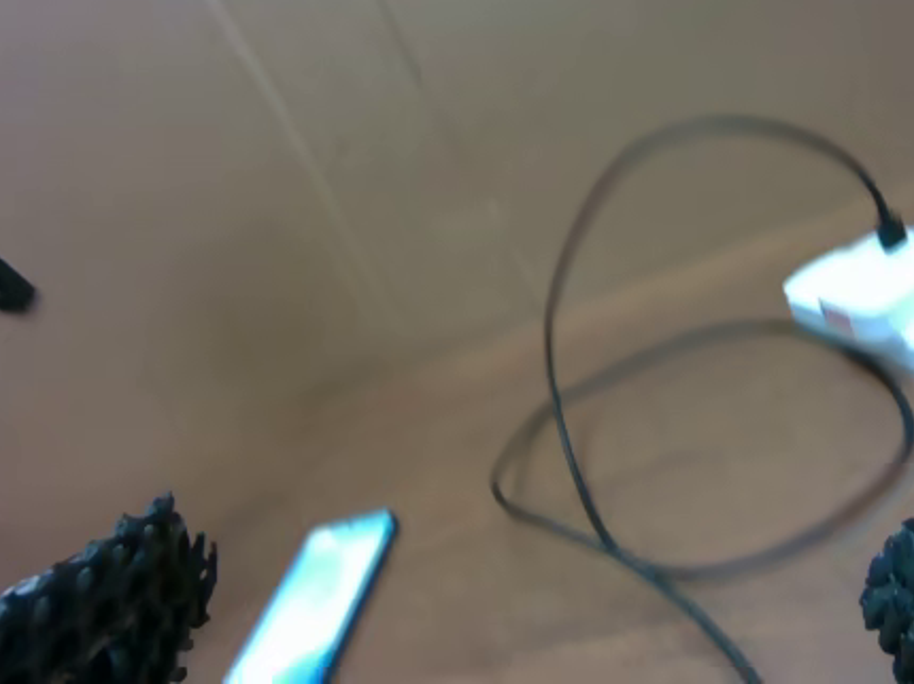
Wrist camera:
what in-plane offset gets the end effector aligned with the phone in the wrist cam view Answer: Go 150 mm left and 274 mm down.
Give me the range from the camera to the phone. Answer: About 399 mm.
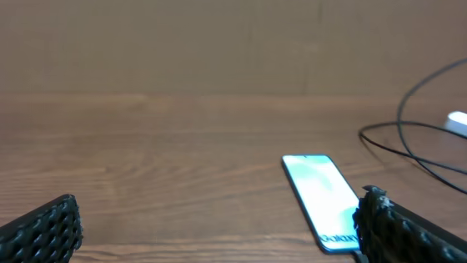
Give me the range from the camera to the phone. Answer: About 336 mm.
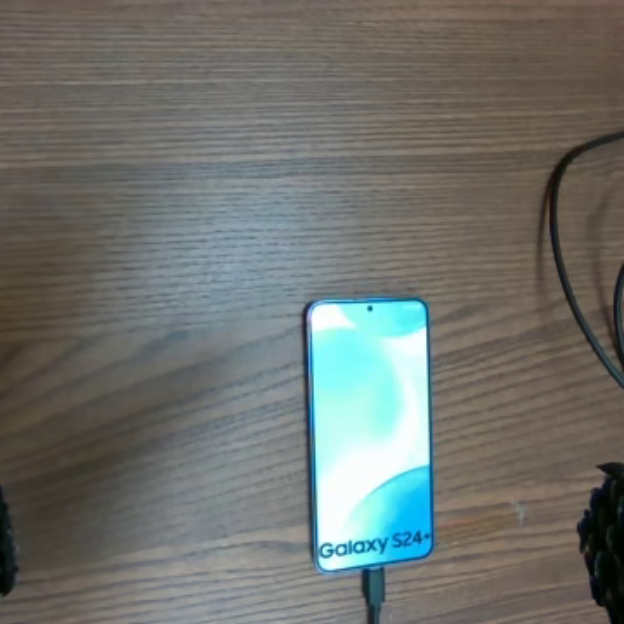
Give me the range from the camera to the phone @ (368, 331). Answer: About 328 mm.
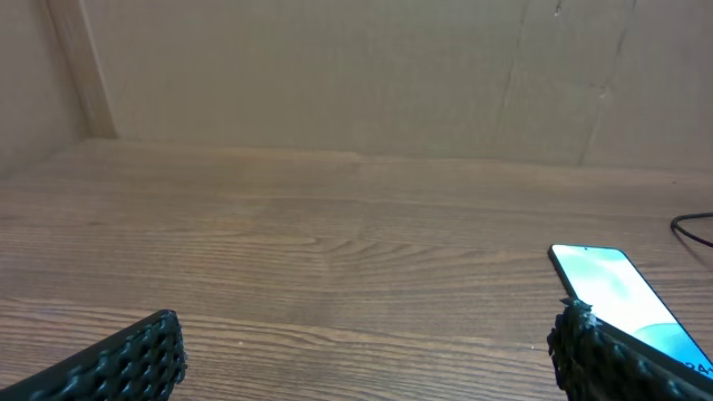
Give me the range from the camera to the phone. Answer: About 345 mm.
